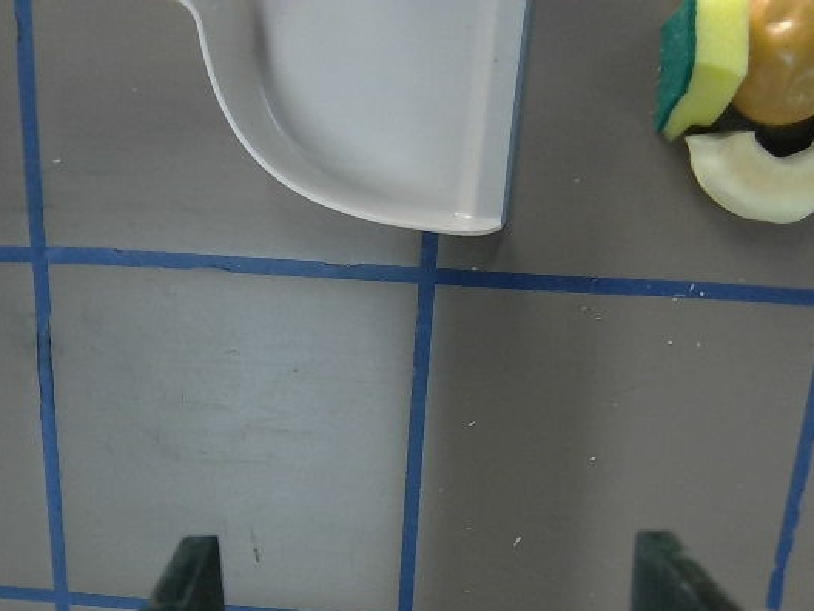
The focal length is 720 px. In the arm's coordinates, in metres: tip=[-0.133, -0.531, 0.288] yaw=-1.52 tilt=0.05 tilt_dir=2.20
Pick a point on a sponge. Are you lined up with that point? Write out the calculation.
Sponge: pixel (708, 34)
Spot straight below the gripper: (424, 323)
Error right in the picture ≈ 0.141 m
Error up in the picture ≈ 0.150 m
Picture right, in the arm's axes = (cos(yaw), sin(yaw)) = (cos(-1.52), sin(-1.52)) = (0.051, -0.999)
Picture up, in the arm's axes = (-sin(yaw), cos(yaw)) = (0.999, 0.051)
Move = error right · picture right + error up · picture up = 0.141 · (0.051, -0.999) + 0.150 · (0.999, 0.051) = (0.157, -0.133) m
New position = tip + move = (-0.133, -0.531) + (0.157, -0.133) = (0.024, -0.664) m
Distance to move = √(0.157² + (-0.133)²) = 0.206 m
Lined up (within 0.02 m)? 0.206 ≥ 0.02, so no
